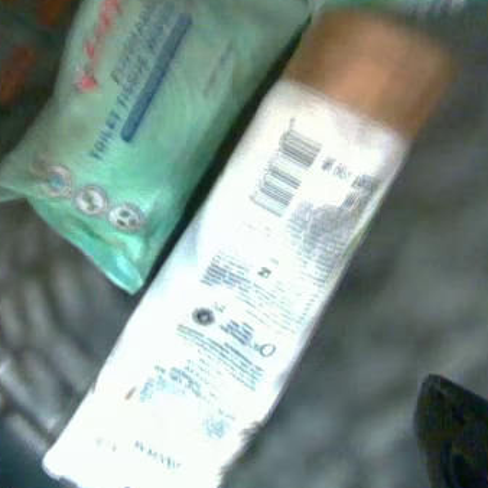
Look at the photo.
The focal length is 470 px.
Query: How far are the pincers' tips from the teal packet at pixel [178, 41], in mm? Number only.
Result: 129
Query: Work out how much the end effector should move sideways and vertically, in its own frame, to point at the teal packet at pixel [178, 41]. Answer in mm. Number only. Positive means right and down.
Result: (-3, -62)
